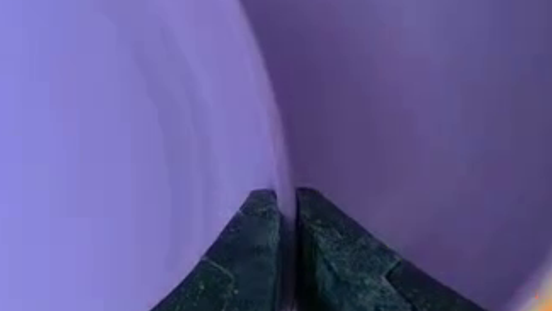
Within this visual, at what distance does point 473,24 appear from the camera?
0.141 meters

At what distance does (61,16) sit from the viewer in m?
0.121

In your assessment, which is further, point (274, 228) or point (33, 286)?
point (33, 286)

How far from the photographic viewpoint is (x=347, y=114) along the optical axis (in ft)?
0.508

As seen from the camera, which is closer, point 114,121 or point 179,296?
point 179,296

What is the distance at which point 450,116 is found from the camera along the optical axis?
0.148m

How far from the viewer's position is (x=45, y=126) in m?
0.130

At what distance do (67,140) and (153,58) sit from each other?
32 mm

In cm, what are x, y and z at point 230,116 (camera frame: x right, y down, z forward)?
(-1.0, -0.8, 11.5)

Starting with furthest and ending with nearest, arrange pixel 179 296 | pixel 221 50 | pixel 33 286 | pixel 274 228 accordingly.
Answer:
pixel 33 286 → pixel 221 50 → pixel 274 228 → pixel 179 296

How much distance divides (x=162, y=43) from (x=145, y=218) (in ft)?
0.137

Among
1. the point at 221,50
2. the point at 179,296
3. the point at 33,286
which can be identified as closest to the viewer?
the point at 179,296

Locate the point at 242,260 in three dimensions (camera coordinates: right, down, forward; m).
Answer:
(-0.005, 0.014, 0.074)

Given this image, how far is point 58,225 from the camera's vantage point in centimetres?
13.6

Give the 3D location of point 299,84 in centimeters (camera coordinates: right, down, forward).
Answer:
(0.7, -2.1, 15.8)

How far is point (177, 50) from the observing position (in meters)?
0.116

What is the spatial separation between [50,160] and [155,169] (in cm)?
2.8

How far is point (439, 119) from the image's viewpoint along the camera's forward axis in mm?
149

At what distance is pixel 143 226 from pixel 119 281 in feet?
0.053

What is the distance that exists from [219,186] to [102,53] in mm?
40

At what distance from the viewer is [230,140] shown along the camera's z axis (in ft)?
0.382

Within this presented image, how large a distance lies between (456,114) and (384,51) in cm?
2.5

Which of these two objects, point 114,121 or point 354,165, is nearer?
point 114,121
